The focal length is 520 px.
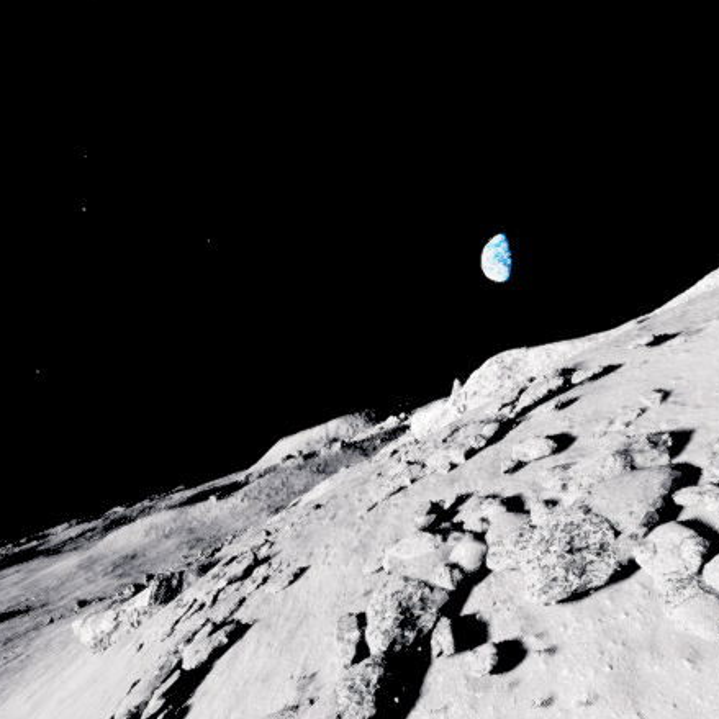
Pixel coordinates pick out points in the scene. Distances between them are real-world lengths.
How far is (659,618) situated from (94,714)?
1891 cm

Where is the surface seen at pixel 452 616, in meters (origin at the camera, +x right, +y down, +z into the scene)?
(1.59, 4.45, 8.73)

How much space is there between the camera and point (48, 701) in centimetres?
2659

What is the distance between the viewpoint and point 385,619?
886cm

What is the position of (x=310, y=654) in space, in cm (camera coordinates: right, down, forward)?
(-102, 609, 1031)

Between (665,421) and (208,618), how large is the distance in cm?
1476

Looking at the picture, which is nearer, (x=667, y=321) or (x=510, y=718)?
(x=510, y=718)

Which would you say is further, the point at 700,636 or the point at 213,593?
the point at 213,593

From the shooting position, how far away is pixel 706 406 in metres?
9.44

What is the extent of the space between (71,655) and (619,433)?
43534mm

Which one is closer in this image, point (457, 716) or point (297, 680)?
point (457, 716)

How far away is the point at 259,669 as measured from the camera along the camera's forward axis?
1111 centimetres

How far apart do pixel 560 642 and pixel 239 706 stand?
22.9 ft

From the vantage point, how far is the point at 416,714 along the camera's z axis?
733 cm

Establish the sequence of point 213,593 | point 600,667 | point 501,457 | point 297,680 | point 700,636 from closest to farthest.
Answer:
point 700,636
point 600,667
point 297,680
point 501,457
point 213,593

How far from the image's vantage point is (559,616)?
7245 mm

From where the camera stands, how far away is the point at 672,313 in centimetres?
1654

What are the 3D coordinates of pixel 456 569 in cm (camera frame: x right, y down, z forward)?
(172, 380, 917)

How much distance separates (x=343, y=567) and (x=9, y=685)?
42.2m

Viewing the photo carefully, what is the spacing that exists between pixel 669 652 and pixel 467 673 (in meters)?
2.81

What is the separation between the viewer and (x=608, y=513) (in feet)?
25.7

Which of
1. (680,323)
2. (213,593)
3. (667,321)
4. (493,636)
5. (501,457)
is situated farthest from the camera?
(213,593)

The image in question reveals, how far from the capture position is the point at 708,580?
6.19 m
